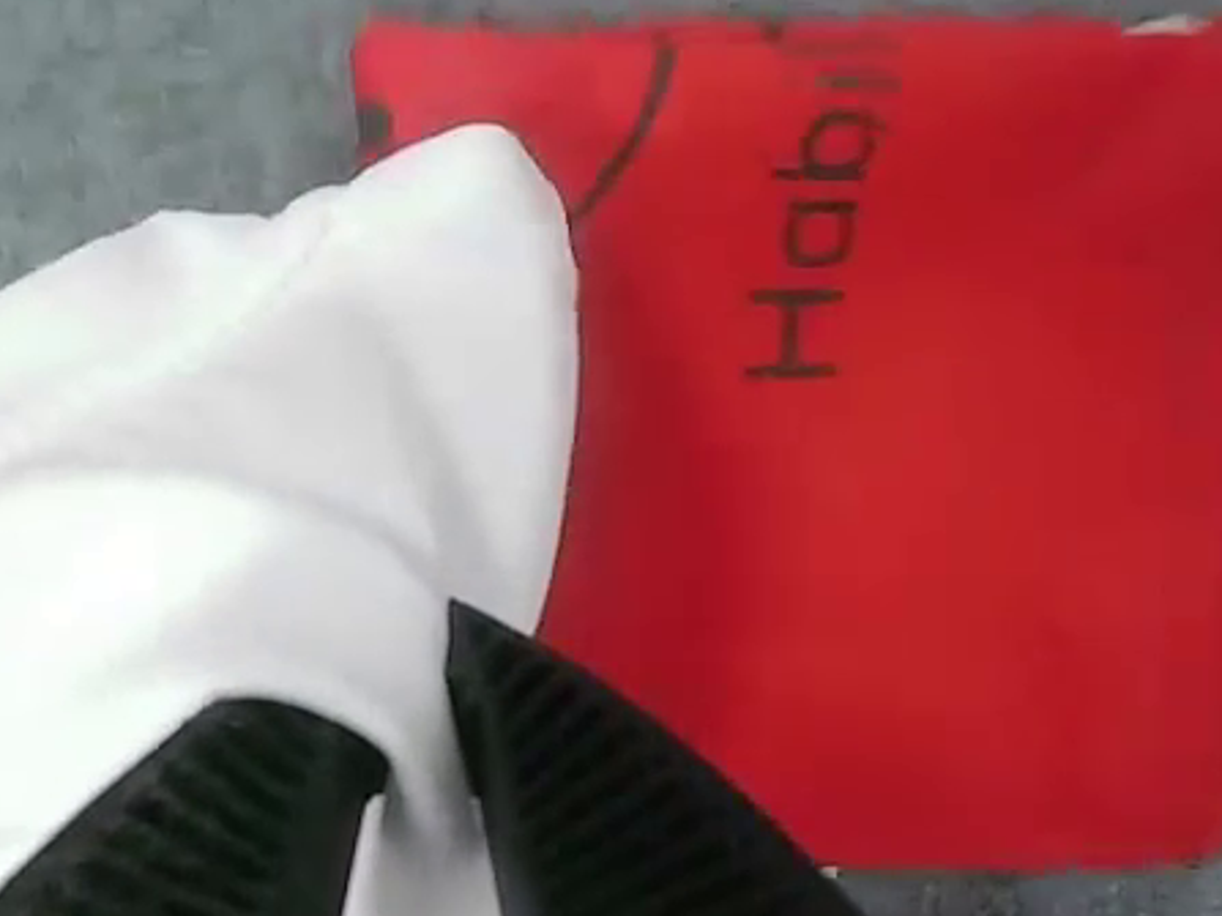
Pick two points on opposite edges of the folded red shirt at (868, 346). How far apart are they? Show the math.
Real size ≈ 15.1 cm
Edges: (867, 18), (870, 869)
Apparent size = √((870 - 867)² + (869 - 18)²) = 851 px
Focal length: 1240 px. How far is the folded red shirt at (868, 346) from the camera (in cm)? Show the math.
Distance = focal length × real size / apparent size = 1240 × 15.1 / 851 = 22.0 cm
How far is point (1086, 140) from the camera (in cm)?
21.2
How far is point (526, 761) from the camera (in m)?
0.109
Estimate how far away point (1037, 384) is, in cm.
22.1
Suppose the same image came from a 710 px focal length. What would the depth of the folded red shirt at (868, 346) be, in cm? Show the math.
Distance = focal length × real size / apparent size = 710 × 15.1 / 851 = 12.6 cm
